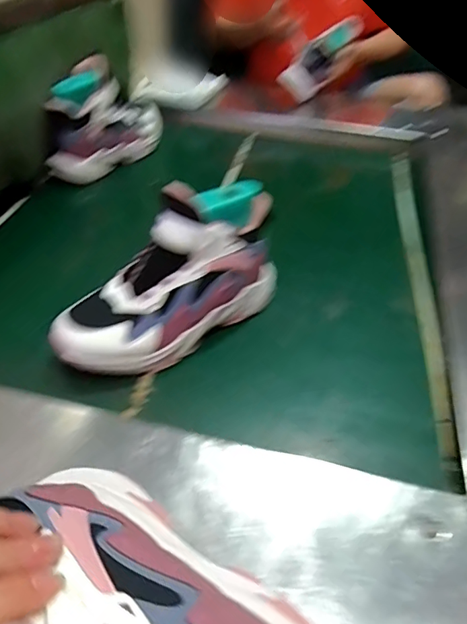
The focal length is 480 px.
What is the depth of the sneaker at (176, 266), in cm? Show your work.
Edge pixels: (263, 191), (110, 373)
Actual size across the view ≈ 25.8 cm
Size in pixels = √((263 − 110)² + (373 − 191)²) = 238 px
Depth = focal length × actual size / size in pixels = 480 × 25.8 / 238 = 52.0 cm
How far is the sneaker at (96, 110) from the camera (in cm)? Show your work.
Edge pixels: (95, 52), (95, 181)
Actual size across the view ≈ 22.4 cm
Size in pixels = 181 − 52 = 129 px
Depth = focal length × actual size / size in pixels = 480 × 22.4 / 129 = 83.3 cm
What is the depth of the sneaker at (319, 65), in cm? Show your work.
Edge pixels: (356, 17), (290, 94)
Actual size across the view ≈ 22.1 cm
Size in pixels = √((356 − 290)² + (94 − 17)²) = 101 px
Depth = focal length × actual size / size in pixels = 480 × 22.1 / 101 = 105.0 cm
